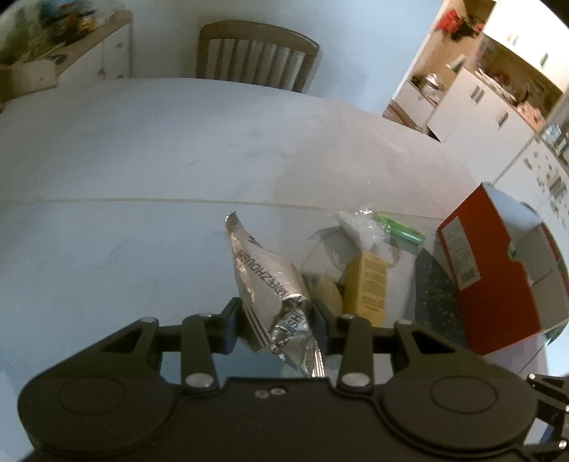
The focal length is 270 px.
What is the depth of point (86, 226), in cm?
20.6
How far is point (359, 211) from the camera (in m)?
0.290
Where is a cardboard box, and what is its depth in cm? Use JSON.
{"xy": [366, 273], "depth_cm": 22.5}
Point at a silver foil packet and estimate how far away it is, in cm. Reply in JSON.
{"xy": [273, 292], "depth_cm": 12.6}
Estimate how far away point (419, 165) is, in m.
0.436
